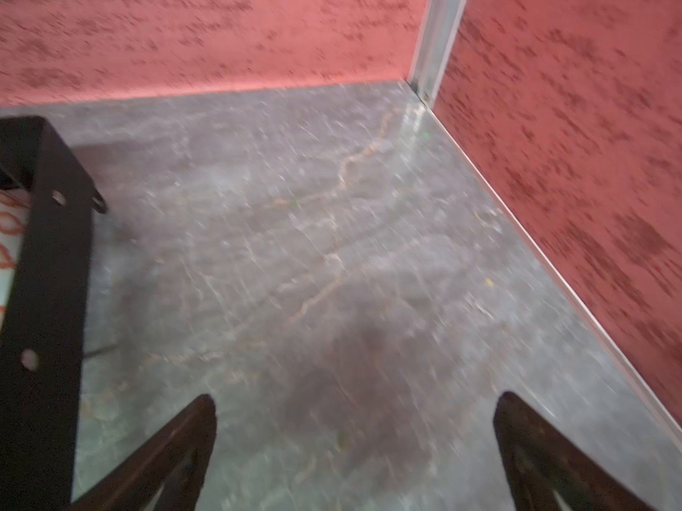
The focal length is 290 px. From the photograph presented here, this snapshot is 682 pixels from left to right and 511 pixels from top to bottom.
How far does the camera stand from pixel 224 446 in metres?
0.163

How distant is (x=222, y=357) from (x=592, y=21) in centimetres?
37.7

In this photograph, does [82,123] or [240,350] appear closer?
[240,350]

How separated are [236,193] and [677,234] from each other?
35.3cm

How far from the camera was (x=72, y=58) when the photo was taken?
1.021ft

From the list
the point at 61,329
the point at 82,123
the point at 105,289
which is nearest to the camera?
the point at 61,329

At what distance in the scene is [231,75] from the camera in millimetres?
366

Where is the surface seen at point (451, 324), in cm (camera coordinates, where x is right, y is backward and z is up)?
(8.2, -21.0, -4.7)

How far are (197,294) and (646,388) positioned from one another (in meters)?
0.379

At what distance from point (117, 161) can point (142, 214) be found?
7.4 cm

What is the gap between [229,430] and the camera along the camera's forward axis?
0.167m

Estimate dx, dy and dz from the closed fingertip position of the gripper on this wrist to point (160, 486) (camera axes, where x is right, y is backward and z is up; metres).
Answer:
(-0.048, 0.019, -0.007)

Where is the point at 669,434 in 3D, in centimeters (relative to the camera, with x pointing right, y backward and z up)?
(21.3, -18.0, -10.8)

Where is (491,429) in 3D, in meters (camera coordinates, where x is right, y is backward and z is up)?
(0.093, -0.176, -0.100)

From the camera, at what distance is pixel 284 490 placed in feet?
0.508

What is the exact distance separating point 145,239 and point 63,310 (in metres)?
0.084

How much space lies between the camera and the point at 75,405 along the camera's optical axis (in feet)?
0.490

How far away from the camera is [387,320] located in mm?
209

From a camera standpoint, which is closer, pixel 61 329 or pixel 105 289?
pixel 61 329

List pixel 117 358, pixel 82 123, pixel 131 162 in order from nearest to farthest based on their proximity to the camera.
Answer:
1. pixel 117 358
2. pixel 131 162
3. pixel 82 123

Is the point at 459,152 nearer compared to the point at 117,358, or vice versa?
the point at 117,358

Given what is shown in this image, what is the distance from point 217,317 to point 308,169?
0.517ft

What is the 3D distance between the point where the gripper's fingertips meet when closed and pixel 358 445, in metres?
0.090

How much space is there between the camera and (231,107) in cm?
33.3

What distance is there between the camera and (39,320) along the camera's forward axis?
0.139 m

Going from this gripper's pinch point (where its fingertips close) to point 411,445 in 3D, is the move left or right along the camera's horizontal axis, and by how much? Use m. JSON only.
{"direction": "right", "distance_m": 0.039}

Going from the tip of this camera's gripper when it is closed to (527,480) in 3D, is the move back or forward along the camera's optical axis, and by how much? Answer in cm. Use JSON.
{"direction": "back", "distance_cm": 2.0}
